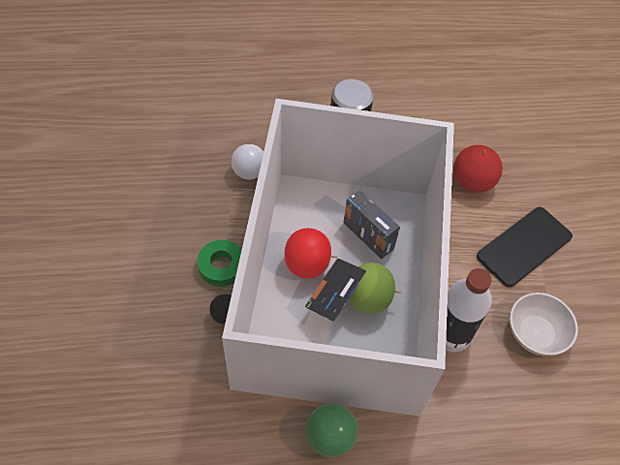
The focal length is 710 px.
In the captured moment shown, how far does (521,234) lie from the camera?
111.1 cm

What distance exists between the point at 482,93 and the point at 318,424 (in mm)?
707

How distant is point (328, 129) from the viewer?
105.3cm

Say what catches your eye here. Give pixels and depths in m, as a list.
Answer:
- phone (524, 246): 1.100 m
- card (335, 289): 0.993 m
- bottle (467, 308): 0.906 m
- box (371, 224): 1.044 m

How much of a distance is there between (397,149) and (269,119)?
26.7cm

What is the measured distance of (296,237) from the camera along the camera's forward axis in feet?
3.336

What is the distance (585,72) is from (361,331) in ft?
2.315

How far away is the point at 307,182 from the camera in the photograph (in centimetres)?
115.6

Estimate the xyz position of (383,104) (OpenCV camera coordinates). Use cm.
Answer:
(13.1, -22.9, 126.0)

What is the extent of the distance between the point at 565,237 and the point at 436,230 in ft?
0.880

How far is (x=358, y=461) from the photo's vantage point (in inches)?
36.25

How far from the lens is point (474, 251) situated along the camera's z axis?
110.1 cm

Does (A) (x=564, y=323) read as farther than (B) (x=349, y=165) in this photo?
No

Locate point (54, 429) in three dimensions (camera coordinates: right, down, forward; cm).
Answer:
(-33.0, 25.5, 93.0)

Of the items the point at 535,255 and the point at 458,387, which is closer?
the point at 458,387

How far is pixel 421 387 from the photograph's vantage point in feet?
2.846

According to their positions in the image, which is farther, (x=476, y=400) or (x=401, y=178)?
(x=401, y=178)

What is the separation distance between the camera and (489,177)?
3.645ft
